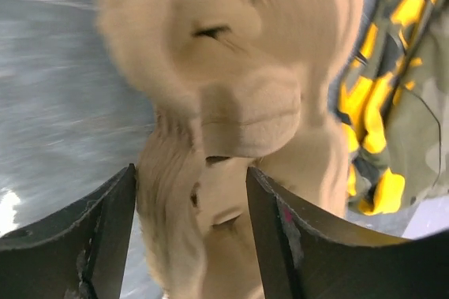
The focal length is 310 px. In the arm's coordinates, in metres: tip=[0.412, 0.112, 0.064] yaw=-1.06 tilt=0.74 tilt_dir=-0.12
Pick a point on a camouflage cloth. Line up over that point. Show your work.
Camouflage cloth: pixel (394, 94)
Where the gripper would land: (152, 142)
Offset right in the picture ≈ 0.229 m
Offset up in the picture ≈ 0.014 m
Picture right, in the arm's axes = (cos(yaw), sin(yaw)) = (cos(-1.06), sin(-1.06)) = (0.489, -0.872)
Picture up, in the arm's axes = (-sin(yaw), cos(yaw)) = (0.872, 0.489)
Move = offset right · picture right + offset up · picture up = 0.229 · (0.489, -0.872) + 0.014 · (0.872, 0.489) = (0.124, -0.193) m
Goal = tip + move = (0.412, 0.112) + (0.124, -0.193) = (0.536, -0.081) m
Length of the move = √(0.124² + (-0.193)²) = 0.229 m
Lined up before moving (within 0.02 m)? 0.229 ≥ 0.02, so no
